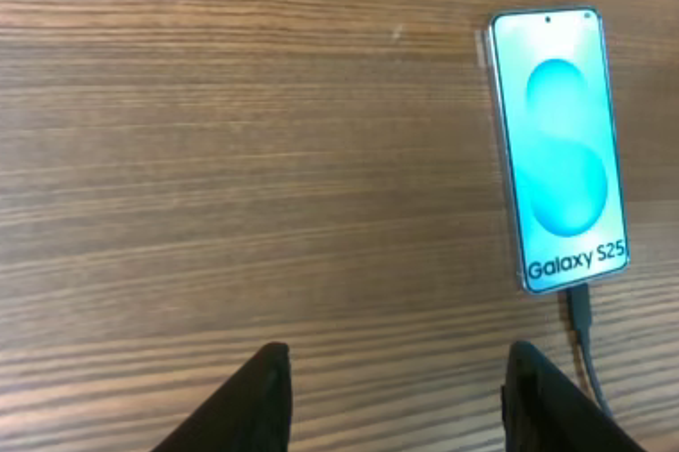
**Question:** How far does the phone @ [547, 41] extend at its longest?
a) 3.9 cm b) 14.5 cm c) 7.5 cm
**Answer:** b

